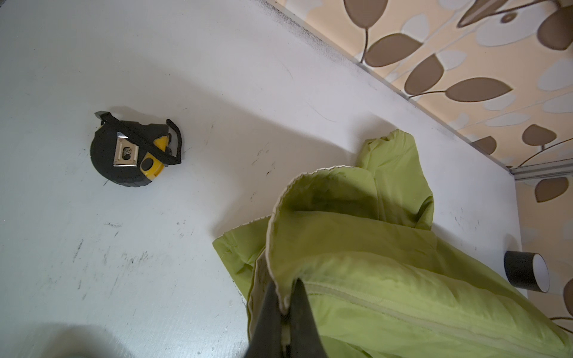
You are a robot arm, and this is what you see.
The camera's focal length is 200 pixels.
From where this photo was taken, how far away is the black-and-yellow tape measure @ 133,155?
[A] 0.078 m
[B] 0.199 m
[C] 0.049 m
[D] 0.125 m
B
What distance separates the spot at 475,184 from the camera?
[A] 0.345 m
[B] 0.529 m
[C] 0.225 m
[D] 0.146 m
B
is the spot at 285,49 closer than 0.5 m to the camera
[A] No
[B] Yes
B
Compute the depth of the spot at 452,73 in camera coordinates.
[A] 0.125 m
[B] 0.231 m
[C] 0.425 m
C
Which is at a greater distance from the camera, the spot at 521,247 or the spot at 138,194?
[A] the spot at 138,194
[B] the spot at 521,247
B
which of the spot at 297,21 and the spot at 272,117 does the camera see from farther away
[A] the spot at 297,21
[B] the spot at 272,117
A
